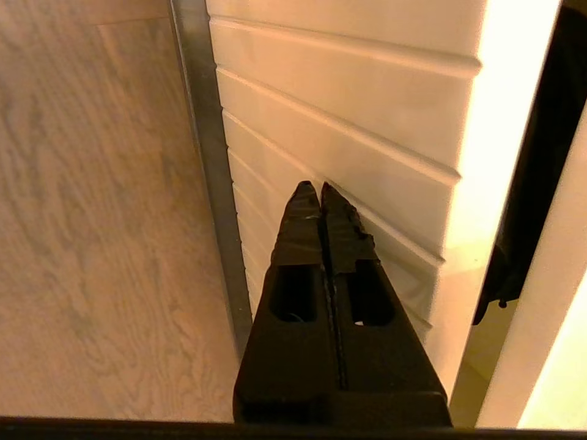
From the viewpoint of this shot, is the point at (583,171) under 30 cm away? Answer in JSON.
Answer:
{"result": true}
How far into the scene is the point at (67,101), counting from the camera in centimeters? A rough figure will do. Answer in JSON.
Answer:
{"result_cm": 39}
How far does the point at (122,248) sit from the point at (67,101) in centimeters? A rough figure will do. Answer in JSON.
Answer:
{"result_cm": 19}
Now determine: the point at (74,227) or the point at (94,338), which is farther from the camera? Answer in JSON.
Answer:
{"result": "point at (94,338)"}
